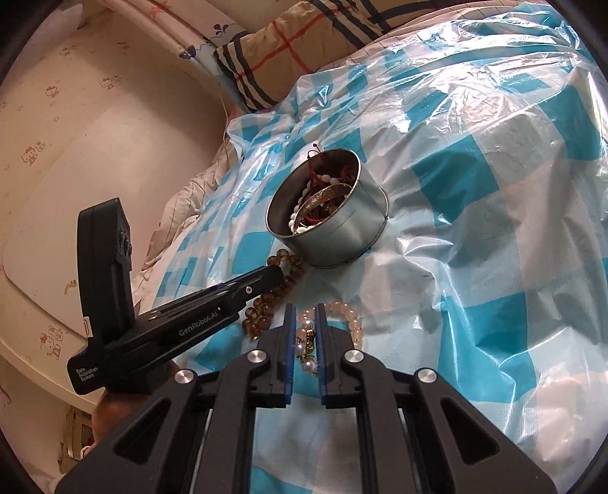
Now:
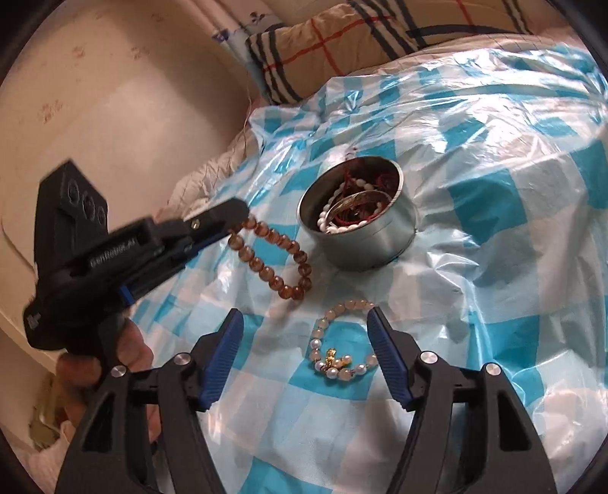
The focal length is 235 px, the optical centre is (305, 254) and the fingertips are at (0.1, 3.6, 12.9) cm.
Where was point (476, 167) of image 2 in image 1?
[441, 139]
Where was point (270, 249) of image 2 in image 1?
[250, 257]
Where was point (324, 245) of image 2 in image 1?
[298, 246]
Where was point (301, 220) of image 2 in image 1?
[268, 225]
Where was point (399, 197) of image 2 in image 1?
[358, 186]
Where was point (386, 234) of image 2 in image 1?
[352, 225]
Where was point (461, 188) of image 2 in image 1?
[426, 164]
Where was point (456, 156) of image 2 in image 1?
[419, 133]
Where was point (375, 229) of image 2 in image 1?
[338, 222]
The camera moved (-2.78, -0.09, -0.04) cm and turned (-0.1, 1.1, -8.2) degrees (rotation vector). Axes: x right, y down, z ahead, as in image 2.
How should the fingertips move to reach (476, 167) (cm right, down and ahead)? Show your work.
In image 1: (441, 139)
Lens distortion: too large to triangulate
Depth by eye ≈ 14.3 cm
Right of the camera ≈ 14.0 cm
Down from the camera ≈ -7.2 cm
From the fingertips = (right, down, depth) - fingertips = (14.0, -7.2, 14.3) - (0.1, 3.6, 12.9) = (13.9, -10.8, 1.4) cm
Between the fingers? no
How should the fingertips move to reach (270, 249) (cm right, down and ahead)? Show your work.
In image 1: (250, 257)
Lens distortion: small
Corrected for the turn = (250, 257) rotated by (0.1, -1.1, 8.2) degrees = (245, 248)
Shift in x = 245 - 270 = -25 px
Pixels from centre = 245 - 305 = -60 px
Depth = (focal length × move right - pixels from centre × move ahead) / shift = (235 × (-2.78) - (-60) × (-0.04)) / (-25) = (-653.3 - 2.4) / (-25) = -655.7 / (-25) = 26.2 cm
Right of the camera ≈ -4.0 cm
Down from the camera ≈ -0.7 cm
From the fingertips = (right, down, depth) - fingertips = (-4.0, -0.7, 26.2) - (0.1, 3.6, 12.9) = (-4.1, -4.3, 13.3) cm
Between the fingers? no
